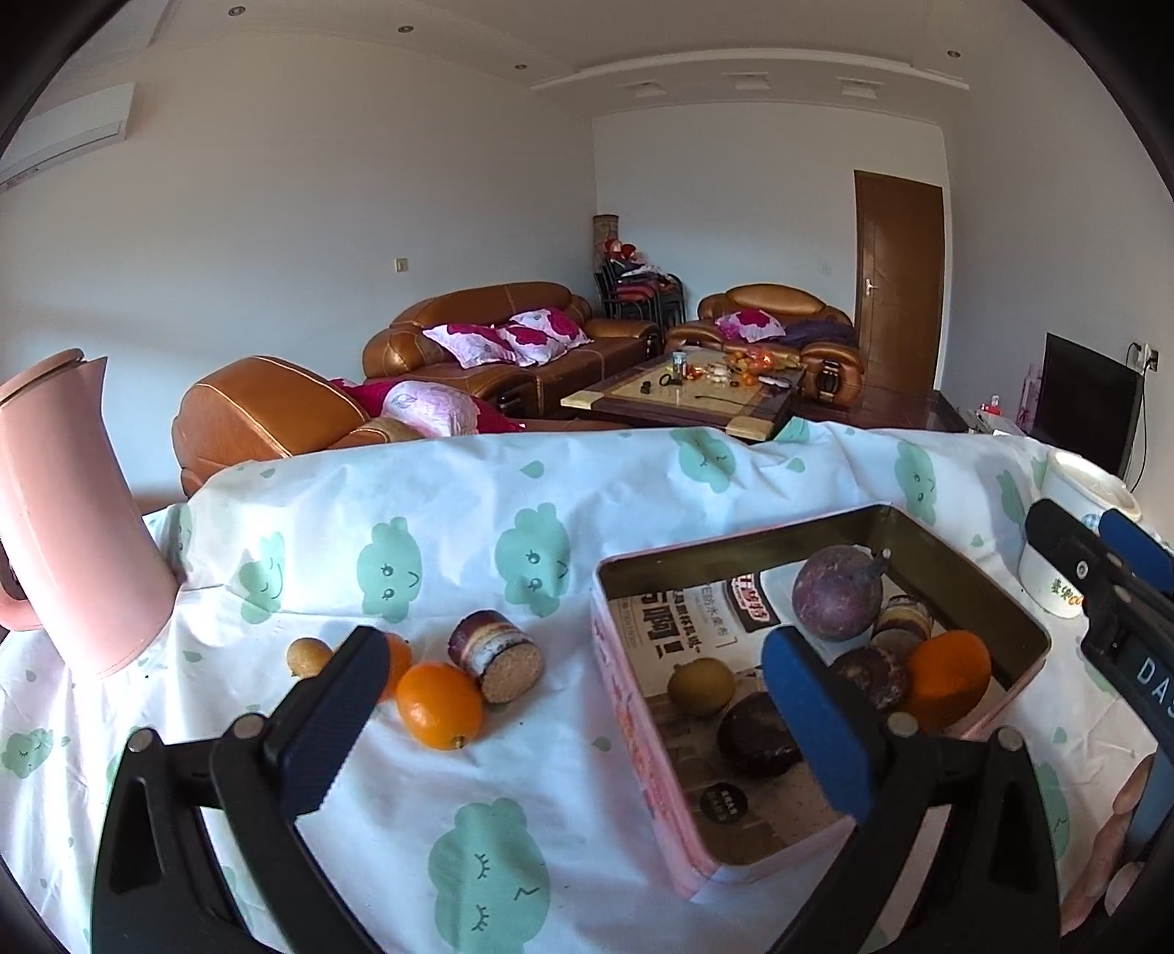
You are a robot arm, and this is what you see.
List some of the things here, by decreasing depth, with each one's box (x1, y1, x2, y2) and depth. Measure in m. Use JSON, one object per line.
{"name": "pink floral pillow", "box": [715, 309, 786, 343], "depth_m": 3.105}
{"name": "pink floral pillow", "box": [511, 309, 591, 349], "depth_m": 2.927}
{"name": "brown leather sofa", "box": [666, 283, 864, 409], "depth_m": 2.760}
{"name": "pink floral pillow", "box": [496, 321, 569, 367], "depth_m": 2.550}
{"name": "pink floral pillow", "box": [423, 324, 519, 369], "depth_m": 2.237}
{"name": "brown leather sofa", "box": [362, 282, 661, 418], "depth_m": 2.234}
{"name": "wooden coffee table", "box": [561, 349, 803, 442], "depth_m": 1.683}
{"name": "pink floral pillow", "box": [381, 381, 524, 437], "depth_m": 1.241}
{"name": "brown leather sofa", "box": [172, 356, 618, 496], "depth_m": 0.919}
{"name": "orange fruit", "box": [379, 633, 412, 703], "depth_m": 0.191}
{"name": "orange fruit", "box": [395, 662, 484, 750], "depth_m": 0.160}

